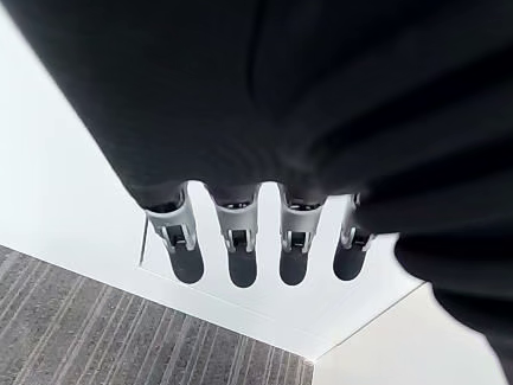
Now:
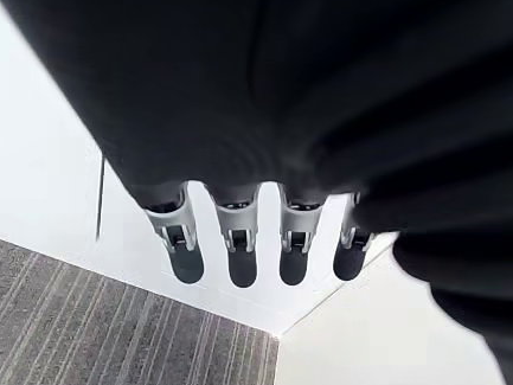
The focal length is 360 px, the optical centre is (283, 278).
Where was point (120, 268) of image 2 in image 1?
[159, 291]
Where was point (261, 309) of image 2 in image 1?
[295, 333]
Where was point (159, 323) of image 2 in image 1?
[195, 346]
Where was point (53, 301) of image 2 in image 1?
[97, 323]
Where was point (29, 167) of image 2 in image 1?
[79, 197]
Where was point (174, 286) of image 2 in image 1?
[210, 308]
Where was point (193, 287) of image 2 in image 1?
[229, 310]
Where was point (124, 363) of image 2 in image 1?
out of view
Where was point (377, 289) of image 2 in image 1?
[417, 317]
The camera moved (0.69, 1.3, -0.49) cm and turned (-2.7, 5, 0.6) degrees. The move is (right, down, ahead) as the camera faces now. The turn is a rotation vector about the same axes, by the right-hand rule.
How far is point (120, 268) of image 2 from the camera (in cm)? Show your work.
Same point in image 1: (159, 291)
Lens distortion: small
Without the rotation = (159, 291) rotated by (2.7, -5, -0.6) degrees = (123, 276)
Shift in y = 276 - 268 = 8 px, too small to triangulate
Depth by eye ≈ 61.2 cm
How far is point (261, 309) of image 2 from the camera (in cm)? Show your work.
Same point in image 1: (295, 333)
Lens distortion: small
Without the rotation = (295, 333) rotated by (2.7, -5, -0.6) degrees = (264, 316)
Shift in y = 316 - 309 = 7 px, too small to triangulate
Depth by eye ≈ 68.5 cm
